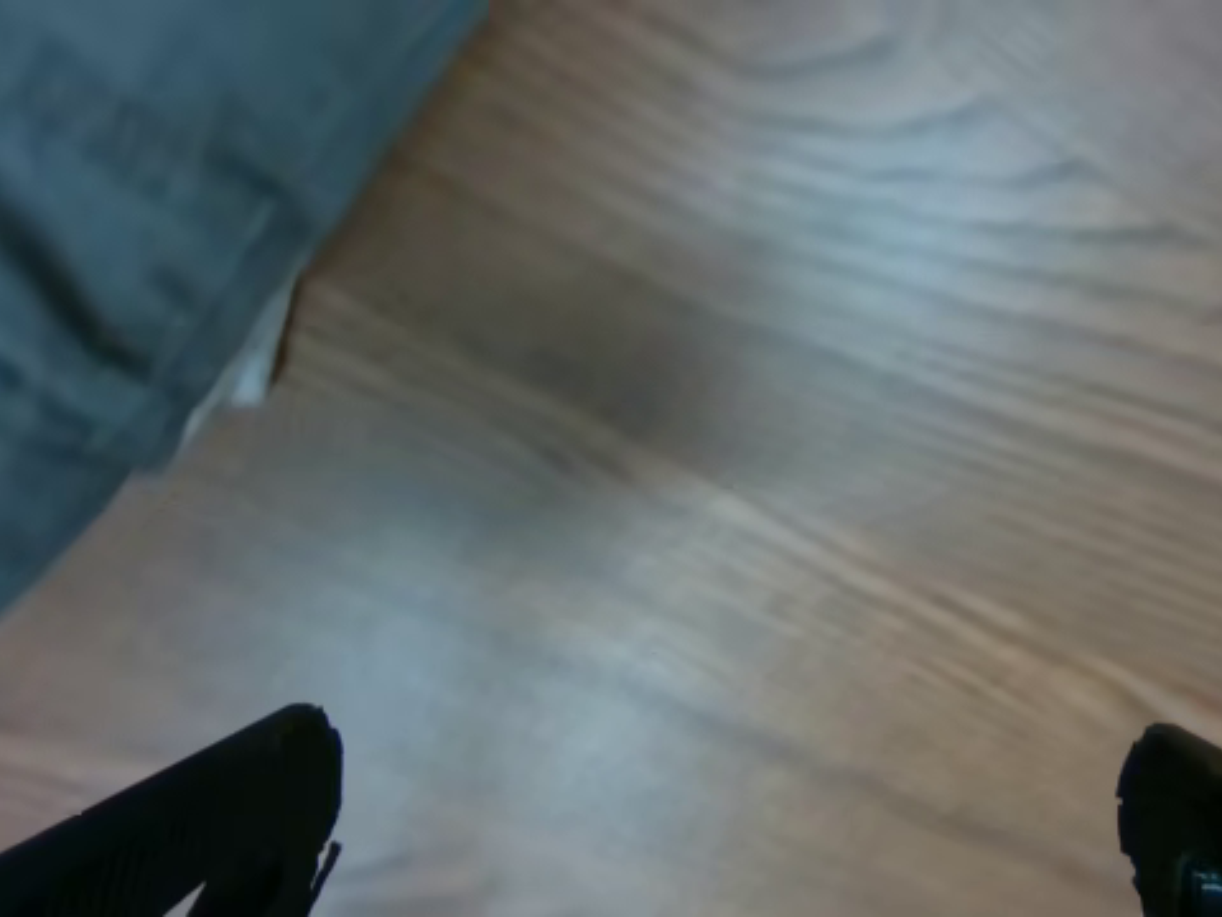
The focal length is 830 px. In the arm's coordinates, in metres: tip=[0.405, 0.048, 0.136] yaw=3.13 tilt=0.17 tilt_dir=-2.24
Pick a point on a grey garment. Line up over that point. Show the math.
Grey garment: at (159, 131)
Where the gripper would land: (679, 422)
Gap right in the picture ≈ -0.087 m
Gap up in the picture ≈ 0.070 m
Picture right, in the arm's axes = (cos(yaw), sin(yaw)) = (cos(3.13), sin(3.13)) = (-1.000, 0.012)
Picture up, in the arm's axes = (-sin(yaw), cos(yaw)) = (-0.012, -1.000)
Move = gap right × picture right + gap up × picture up = -0.087 × (-1.000, 0.012) + 0.070 × (-0.012, -1.000) = (0.086, -0.071) m
Target = tip + move = (0.405, 0.048) + (0.086, -0.071) = (0.491, -0.023) m
Length of the move = √(0.086² + (-0.071)²) = 0.112 m
Lined up before moving (within 0.02 m)? 0.112 ≥ 0.02, so no
